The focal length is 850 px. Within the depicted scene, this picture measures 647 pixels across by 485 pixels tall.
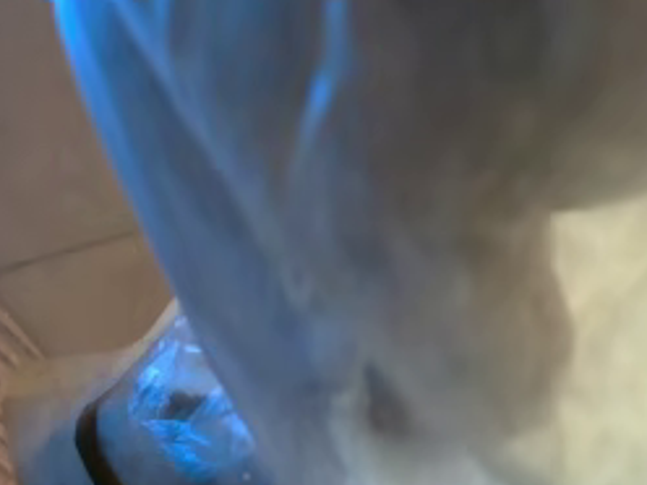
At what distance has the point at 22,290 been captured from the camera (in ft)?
0.908

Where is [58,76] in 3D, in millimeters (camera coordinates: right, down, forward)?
(-69, -43, 231)

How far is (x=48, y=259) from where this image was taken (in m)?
0.274

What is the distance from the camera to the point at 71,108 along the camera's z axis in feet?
0.779

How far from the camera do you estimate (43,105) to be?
9.35 inches

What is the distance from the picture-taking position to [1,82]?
233 millimetres

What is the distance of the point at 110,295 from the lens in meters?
0.281

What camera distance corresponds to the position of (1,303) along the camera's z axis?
0.878 ft

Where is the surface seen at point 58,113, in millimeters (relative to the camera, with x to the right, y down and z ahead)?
(-72, -35, 238)

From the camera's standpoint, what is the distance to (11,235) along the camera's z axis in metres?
0.268

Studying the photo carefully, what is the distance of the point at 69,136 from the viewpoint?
0.800ft
